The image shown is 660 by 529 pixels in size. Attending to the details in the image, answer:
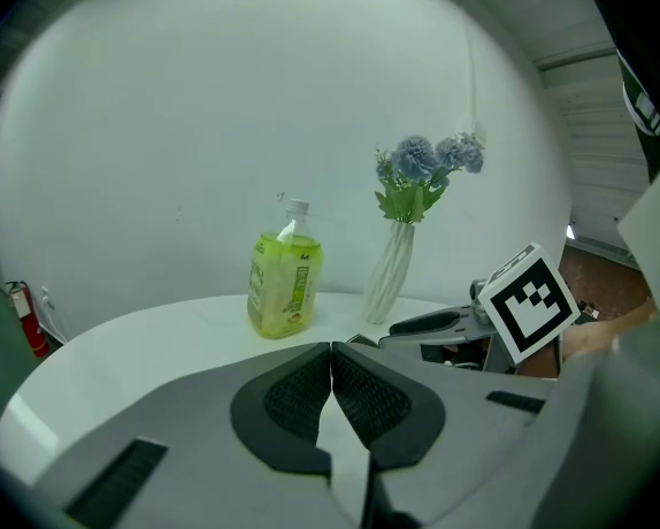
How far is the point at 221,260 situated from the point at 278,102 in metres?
0.401

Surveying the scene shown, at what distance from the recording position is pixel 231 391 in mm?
54

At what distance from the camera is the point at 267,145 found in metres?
0.329

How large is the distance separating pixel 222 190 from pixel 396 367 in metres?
0.441

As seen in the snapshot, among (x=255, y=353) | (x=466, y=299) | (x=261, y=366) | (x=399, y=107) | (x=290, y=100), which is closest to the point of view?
(x=261, y=366)

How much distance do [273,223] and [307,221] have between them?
0.082 meters

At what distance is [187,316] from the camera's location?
0.767 ft

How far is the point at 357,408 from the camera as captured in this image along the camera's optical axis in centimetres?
7.8

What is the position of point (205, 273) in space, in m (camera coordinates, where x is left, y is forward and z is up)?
(0.318, 0.388, -0.024)

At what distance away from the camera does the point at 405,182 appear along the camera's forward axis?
24.7cm

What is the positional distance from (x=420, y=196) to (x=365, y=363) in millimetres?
261

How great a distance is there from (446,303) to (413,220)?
0.489 m

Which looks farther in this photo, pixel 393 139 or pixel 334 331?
pixel 393 139

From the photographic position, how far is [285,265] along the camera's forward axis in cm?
21.3

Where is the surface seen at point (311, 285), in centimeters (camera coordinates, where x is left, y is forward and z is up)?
(2.8, 25.7, -3.2)

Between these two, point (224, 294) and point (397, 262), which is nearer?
point (397, 262)

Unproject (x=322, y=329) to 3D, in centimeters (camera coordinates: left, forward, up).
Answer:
(1.4, 30.5, -11.8)

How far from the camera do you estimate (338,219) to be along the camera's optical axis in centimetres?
41.7

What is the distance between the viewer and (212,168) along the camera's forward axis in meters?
0.318

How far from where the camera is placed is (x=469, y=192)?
469 mm

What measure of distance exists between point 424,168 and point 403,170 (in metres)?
0.034

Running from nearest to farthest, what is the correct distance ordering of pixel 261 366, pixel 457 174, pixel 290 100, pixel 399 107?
pixel 261 366 < pixel 290 100 < pixel 399 107 < pixel 457 174
